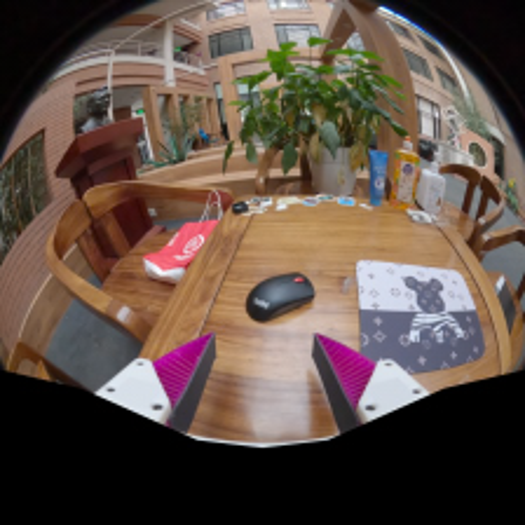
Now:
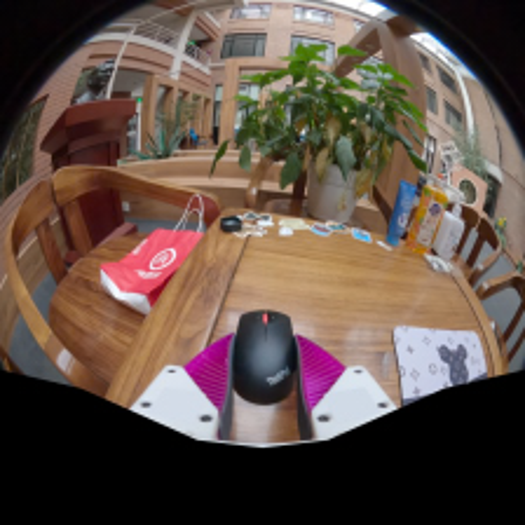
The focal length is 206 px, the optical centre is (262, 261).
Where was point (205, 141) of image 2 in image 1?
[216, 139]
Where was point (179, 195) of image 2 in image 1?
[198, 194]
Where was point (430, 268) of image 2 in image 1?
[411, 220]
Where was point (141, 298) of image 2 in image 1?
[180, 271]
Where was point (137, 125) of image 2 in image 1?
[145, 136]
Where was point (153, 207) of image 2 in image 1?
[178, 208]
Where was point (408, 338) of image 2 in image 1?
[371, 268]
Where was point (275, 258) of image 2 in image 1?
[271, 226]
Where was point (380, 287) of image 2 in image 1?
[353, 235]
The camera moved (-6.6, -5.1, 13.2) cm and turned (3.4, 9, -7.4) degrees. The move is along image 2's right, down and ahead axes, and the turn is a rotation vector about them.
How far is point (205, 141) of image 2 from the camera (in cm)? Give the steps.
In image 1: (216, 139)
Lens distortion: too large to triangulate
Depth by eye ≈ 550.5 cm
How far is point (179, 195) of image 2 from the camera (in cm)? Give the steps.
In image 1: (198, 194)
Lens distortion: too large to triangulate
Depth by eye ≈ 60.4 cm
